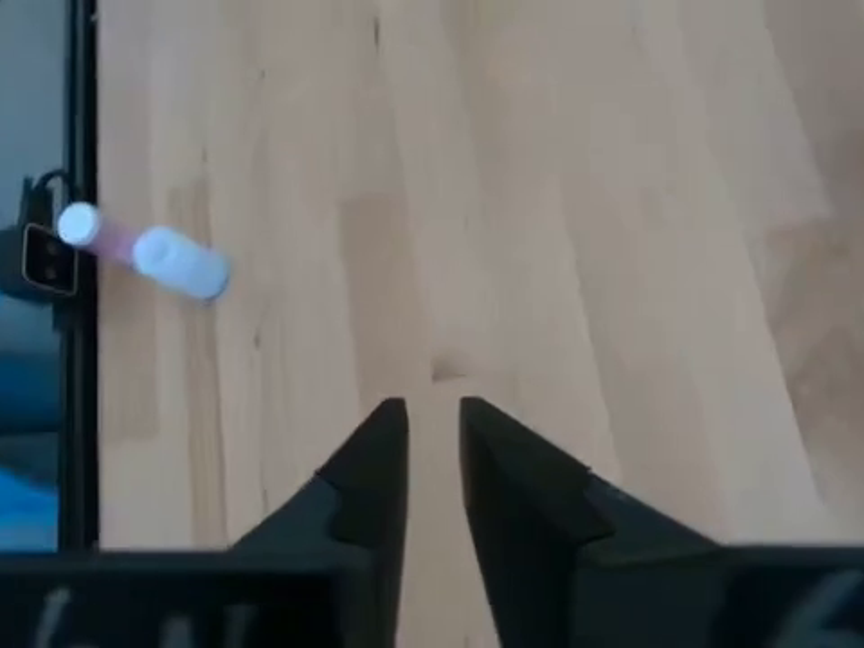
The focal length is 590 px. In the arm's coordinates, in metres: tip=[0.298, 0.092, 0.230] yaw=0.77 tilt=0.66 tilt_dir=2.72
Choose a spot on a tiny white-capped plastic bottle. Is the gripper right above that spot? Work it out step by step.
Tiny white-capped plastic bottle: at (186, 267)
Where the gripper would land: (520, 457)
Error right in the picture ≈ -0.193 m
Error up in the picture ≈ 0.112 m
Picture right, in the arm's axes = (cos(yaw), sin(yaw)) = (cos(0.77), sin(0.77)) = (0.718, 0.696)
Picture up, in the arm's axes = (-sin(yaw), cos(yaw)) = (-0.696, 0.718)
Move = error right * picture right + error up * picture up = -0.193 * (0.718, 0.696) + 0.112 * (-0.696, 0.718) = (-0.217, -0.054) m
New position = tip + move = (0.298, 0.092) + (-0.217, -0.054) = (0.081, 0.038) m
Distance to move = sqrt((-0.217)^2 + (-0.054)^2) = 0.224 m
Lined up (within 0.02 m)? 0.224 >= 0.02, so no
